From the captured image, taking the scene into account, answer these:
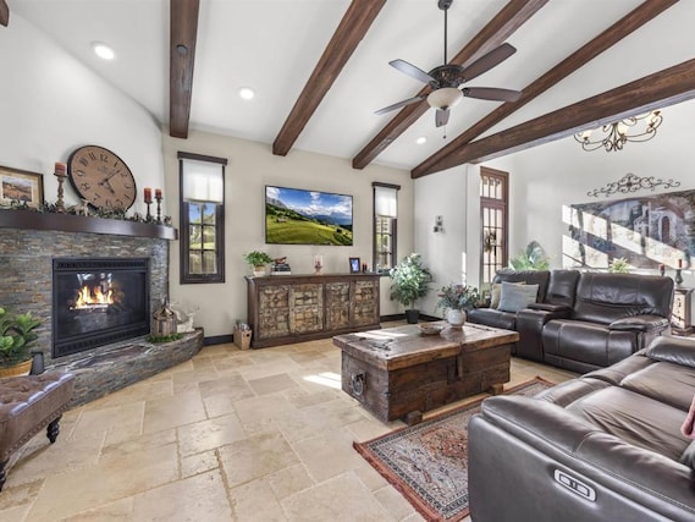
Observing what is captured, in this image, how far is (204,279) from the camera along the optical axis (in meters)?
4.61

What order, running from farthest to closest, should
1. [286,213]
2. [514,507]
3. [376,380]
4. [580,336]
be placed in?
[286,213], [580,336], [376,380], [514,507]

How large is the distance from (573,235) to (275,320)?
5836 millimetres

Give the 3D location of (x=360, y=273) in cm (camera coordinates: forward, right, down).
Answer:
(548, 23, 20)

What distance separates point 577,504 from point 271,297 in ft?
13.1

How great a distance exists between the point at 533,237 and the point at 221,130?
6366 mm

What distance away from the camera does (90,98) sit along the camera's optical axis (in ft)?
11.0

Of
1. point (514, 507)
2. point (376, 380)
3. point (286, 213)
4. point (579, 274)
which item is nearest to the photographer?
point (514, 507)

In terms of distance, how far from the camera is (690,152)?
5.00 meters

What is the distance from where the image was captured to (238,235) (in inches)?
191

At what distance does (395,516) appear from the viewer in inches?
62.7

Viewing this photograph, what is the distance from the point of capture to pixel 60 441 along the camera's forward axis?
2.22 m

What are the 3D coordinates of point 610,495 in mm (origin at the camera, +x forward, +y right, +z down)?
(931, 755, 673)

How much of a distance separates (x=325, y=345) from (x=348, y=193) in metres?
2.68

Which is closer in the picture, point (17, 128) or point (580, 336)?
point (17, 128)

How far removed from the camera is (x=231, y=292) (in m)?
4.81

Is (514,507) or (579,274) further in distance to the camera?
(579,274)

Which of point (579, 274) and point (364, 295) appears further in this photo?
point (364, 295)

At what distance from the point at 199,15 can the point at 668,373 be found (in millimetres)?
4510

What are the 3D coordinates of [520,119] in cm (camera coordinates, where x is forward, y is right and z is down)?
(467, 250, -204)

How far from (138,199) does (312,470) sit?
361cm

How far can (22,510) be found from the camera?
5.37ft

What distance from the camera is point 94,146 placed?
337cm
